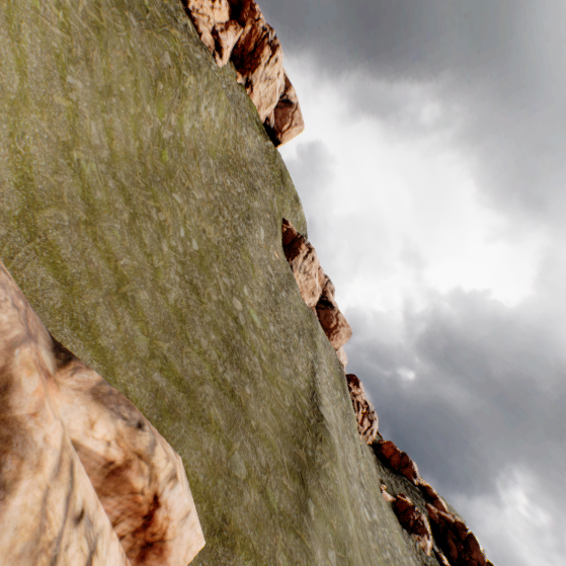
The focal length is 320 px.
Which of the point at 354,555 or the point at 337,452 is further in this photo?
the point at 337,452

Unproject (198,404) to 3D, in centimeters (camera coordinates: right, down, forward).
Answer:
(-389, 560, 1462)

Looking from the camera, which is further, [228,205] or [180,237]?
[228,205]

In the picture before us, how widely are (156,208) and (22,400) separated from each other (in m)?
16.4

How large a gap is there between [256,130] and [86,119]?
52967mm

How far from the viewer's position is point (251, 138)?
188 feet

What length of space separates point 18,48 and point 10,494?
13256mm

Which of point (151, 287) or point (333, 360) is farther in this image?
point (333, 360)

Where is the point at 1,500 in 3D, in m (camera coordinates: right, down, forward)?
(-3.65, 2.82, 4.03)

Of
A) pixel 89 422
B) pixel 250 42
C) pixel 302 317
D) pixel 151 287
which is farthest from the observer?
pixel 250 42

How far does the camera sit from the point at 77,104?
14157mm

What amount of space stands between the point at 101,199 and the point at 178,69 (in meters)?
17.7

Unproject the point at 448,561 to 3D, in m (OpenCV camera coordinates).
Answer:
(23.33, 39.51, 44.56)

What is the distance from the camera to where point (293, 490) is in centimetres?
1728

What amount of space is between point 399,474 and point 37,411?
6399cm

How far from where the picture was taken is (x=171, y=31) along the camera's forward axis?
2642 cm

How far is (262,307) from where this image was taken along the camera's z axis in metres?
31.2

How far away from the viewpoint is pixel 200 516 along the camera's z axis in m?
11.0

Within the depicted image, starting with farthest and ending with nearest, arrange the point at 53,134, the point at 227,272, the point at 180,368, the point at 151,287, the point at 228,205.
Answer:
the point at 228,205, the point at 227,272, the point at 151,287, the point at 180,368, the point at 53,134

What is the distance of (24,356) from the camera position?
213 inches

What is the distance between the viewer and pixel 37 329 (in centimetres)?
638

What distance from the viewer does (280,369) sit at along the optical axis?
2716 centimetres

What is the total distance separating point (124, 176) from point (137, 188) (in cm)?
108
